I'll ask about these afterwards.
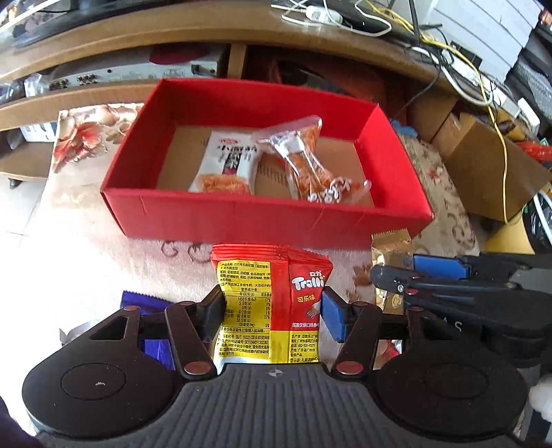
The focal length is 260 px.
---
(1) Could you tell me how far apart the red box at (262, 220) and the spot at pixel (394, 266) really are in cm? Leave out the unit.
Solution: 10.6
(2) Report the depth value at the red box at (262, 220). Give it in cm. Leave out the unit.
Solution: 19.5
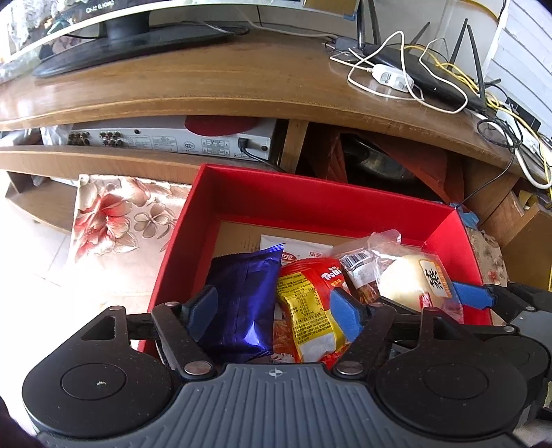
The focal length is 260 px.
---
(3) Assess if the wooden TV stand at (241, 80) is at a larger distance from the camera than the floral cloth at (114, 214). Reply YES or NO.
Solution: NO.
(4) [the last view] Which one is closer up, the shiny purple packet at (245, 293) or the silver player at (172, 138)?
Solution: shiny purple packet
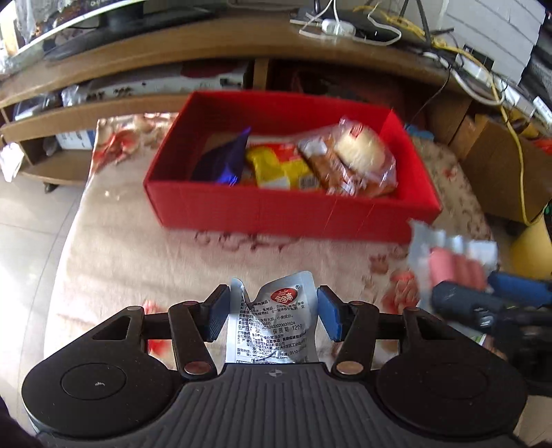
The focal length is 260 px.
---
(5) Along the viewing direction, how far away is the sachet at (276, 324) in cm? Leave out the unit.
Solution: 13.0
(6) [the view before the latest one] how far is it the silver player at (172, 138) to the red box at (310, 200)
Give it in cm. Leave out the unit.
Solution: 18.2
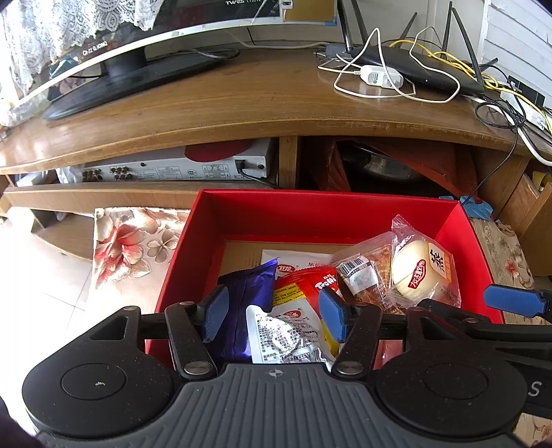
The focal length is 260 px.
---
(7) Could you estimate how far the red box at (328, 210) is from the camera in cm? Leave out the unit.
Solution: 25.4
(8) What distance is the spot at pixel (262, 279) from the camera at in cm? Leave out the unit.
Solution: 20.9
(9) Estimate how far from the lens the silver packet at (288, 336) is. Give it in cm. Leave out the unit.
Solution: 15.6
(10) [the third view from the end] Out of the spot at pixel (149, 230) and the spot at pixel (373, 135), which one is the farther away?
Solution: spot at pixel (373, 135)
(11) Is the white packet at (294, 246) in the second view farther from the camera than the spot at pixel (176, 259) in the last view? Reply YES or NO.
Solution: YES.
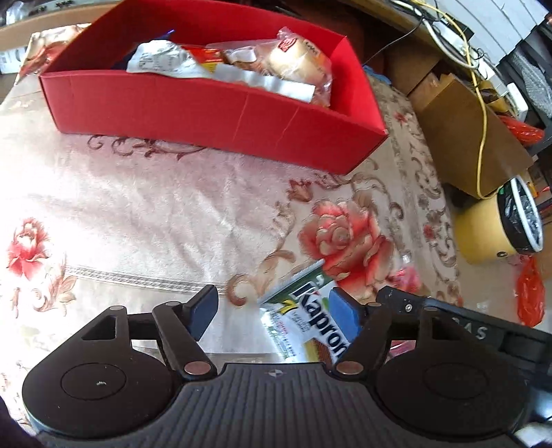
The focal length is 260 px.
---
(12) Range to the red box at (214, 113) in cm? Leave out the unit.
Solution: 16.5
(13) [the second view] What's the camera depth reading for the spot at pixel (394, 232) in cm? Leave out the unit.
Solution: 24.1
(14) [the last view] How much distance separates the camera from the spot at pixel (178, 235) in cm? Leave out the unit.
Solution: 17.1
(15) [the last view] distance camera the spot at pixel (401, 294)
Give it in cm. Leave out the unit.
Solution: 15.9
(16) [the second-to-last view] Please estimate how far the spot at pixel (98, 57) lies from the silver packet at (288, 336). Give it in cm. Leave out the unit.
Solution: 58.0
